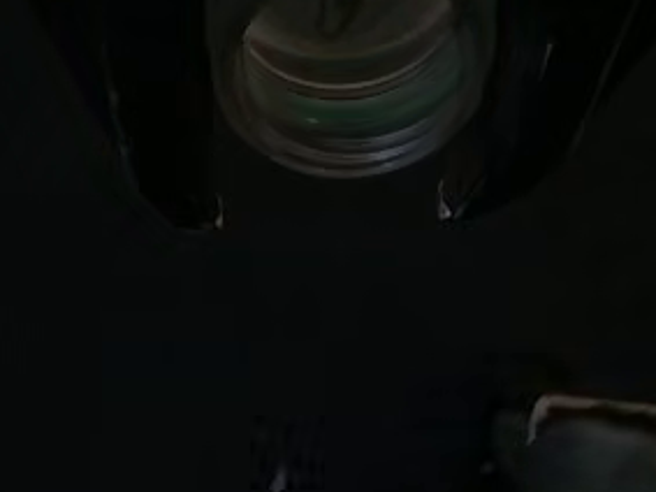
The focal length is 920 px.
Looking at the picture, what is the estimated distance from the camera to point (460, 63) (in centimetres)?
9.2

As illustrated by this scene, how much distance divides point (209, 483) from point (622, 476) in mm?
374

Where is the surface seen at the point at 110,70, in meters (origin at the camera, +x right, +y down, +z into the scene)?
(-0.017, -0.014, 0.076)

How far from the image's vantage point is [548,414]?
43.1 cm

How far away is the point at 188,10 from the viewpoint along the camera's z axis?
0.083 metres

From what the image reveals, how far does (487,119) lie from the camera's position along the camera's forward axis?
94 millimetres

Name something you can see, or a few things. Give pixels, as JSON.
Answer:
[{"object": "clear bottle", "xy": [346, 3]}]

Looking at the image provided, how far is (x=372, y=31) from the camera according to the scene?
3.55 inches

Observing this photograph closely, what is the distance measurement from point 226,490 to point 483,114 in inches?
22.14

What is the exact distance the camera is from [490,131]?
94mm

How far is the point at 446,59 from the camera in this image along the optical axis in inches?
3.62

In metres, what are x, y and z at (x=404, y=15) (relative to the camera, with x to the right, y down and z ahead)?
(0.007, -0.021, 0.089)

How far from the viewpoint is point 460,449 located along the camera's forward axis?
621 millimetres
